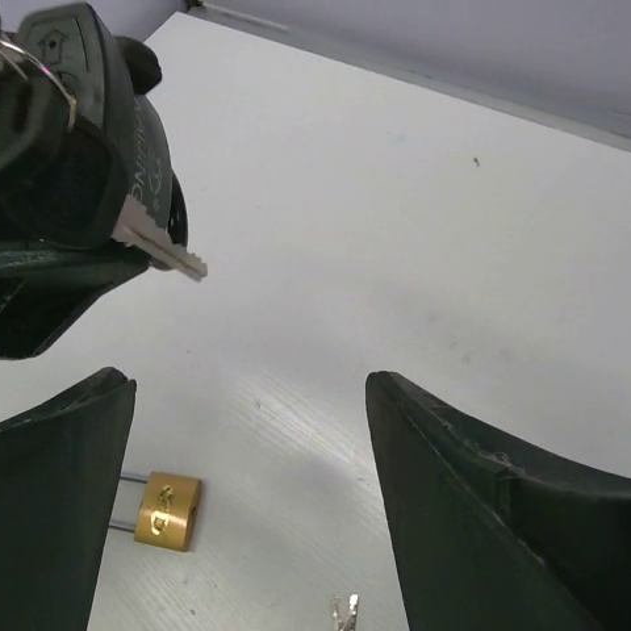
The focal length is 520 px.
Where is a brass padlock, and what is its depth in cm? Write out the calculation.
Position in the image: (164, 525)
Edge pixels: (148, 543), (163, 474)
Size in pixels = √((163 - 148)² + (543 - 474)²) = 71 px
True size ≈ 5.5 cm
Depth = focal length × true size / size in pixels = 520 × 5.5 / 71 = 40.3 cm
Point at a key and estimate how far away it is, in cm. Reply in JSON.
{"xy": [1, 134], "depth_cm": 9.3}
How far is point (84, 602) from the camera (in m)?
0.109
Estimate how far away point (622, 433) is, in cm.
37.4
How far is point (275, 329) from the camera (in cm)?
48.6
